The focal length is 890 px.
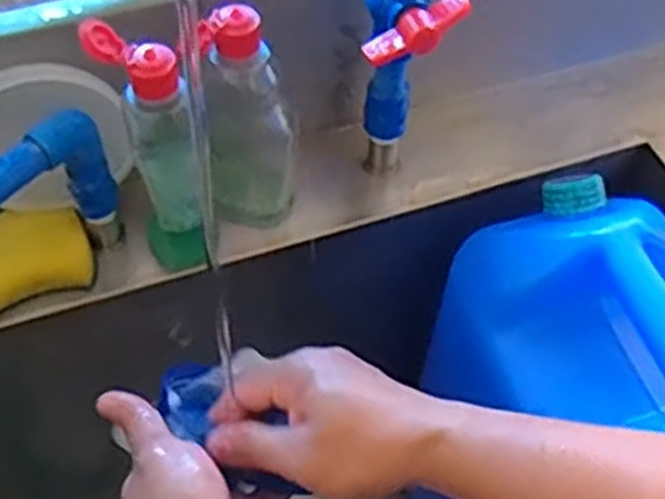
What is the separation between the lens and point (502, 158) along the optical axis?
0.67m

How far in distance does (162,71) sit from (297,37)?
123 mm

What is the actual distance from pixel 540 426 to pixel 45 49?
0.34 metres

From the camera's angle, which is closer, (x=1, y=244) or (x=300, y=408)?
(x=300, y=408)

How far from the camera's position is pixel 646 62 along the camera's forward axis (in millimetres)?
729

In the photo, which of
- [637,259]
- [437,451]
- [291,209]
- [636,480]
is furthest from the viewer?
[291,209]

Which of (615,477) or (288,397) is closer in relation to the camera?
(615,477)

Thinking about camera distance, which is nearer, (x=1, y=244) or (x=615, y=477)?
(x=615, y=477)

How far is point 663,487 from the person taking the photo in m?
0.36

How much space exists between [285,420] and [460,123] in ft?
1.04

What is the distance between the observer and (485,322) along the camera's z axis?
592 mm

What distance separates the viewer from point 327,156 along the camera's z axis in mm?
655

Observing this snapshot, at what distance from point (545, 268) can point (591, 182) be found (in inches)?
2.58

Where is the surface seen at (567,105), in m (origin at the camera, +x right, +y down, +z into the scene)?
(0.180, -0.110, 0.691)

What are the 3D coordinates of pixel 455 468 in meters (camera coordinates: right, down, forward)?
(0.057, 0.101, 0.412)

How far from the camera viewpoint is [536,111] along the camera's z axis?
27.26 inches

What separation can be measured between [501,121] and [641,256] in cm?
18.4

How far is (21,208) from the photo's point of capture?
57.0cm

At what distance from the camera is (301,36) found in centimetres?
58.2

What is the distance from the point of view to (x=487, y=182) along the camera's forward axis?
647mm

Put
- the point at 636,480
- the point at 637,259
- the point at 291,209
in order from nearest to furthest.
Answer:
the point at 636,480 → the point at 637,259 → the point at 291,209

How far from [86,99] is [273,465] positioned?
0.24 m

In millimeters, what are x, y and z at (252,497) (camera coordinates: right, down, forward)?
(-44, 137, 489)
